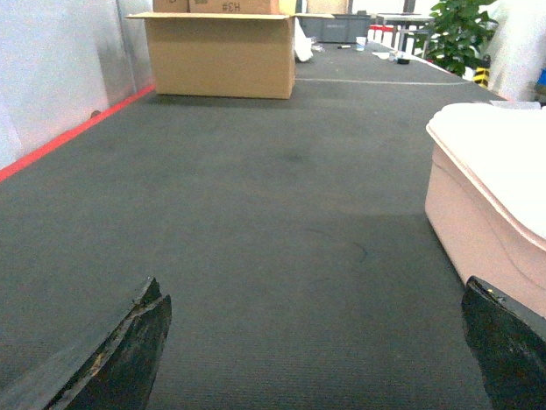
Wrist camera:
Tell me if pixel (268, 22) is nearer to the camera than 60 cm.
=> No
What's the camera depth reading for pixel (409, 107) in centimetres?
=> 111.9 cm
From where this photo was taken, how far away is pixel (204, 354) in centimetres?
=> 33.0 cm
Do you think pixel (527, 352) or pixel (169, 139) is closer to the camera?
=> Pixel (527, 352)
Please report the distance between the lens and pixel (270, 133). I need it in centimetres.
=> 87.6 cm
Are the camera and pixel (33, 289) separated by more than 30 cm?
=> Yes
